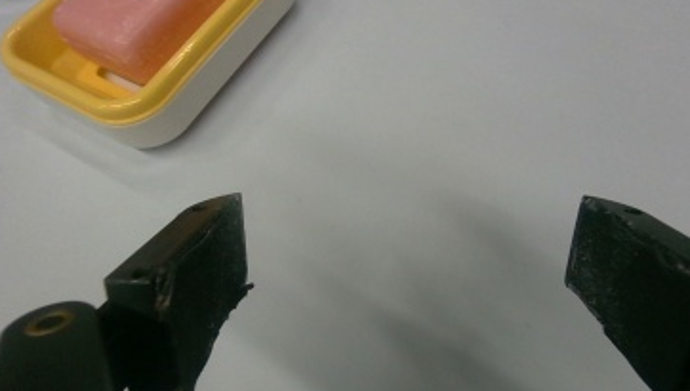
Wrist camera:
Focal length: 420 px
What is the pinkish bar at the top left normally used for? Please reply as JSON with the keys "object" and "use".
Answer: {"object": "bar of soap", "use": "washing hands or skin"}
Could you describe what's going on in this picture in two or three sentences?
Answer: Two dark gripper fingers are held open over a plain, pale surface, with nothing between them. At the top left, partly out of view, is a yellow and white dish holding a pinkish bar that looks like soap. Soft shadows fall across the surface.
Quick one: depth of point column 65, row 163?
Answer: 0.210 m.
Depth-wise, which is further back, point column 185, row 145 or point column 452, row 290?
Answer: Point column 185, row 145.
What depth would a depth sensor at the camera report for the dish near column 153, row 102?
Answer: 0.177 m.
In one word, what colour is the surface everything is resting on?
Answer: White
